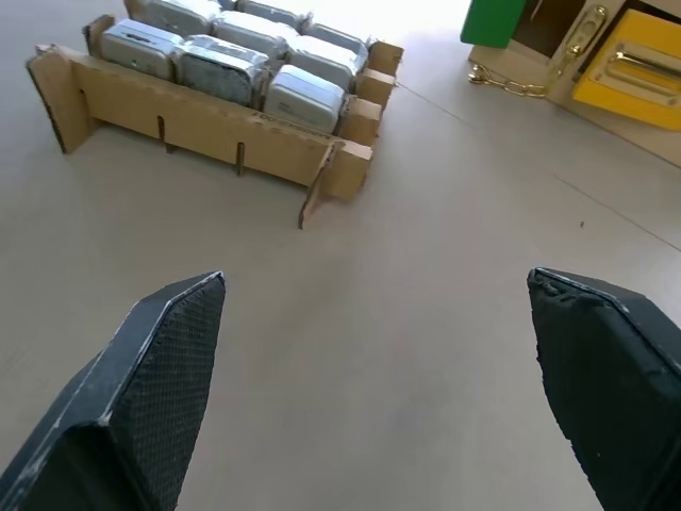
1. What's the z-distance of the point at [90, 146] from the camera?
Approx. 23.5 centimeters
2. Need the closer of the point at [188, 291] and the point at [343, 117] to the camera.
The point at [188, 291]
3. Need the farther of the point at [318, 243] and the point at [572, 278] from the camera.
The point at [318, 243]
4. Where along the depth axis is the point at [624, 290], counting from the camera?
Approx. 7.4 centimeters
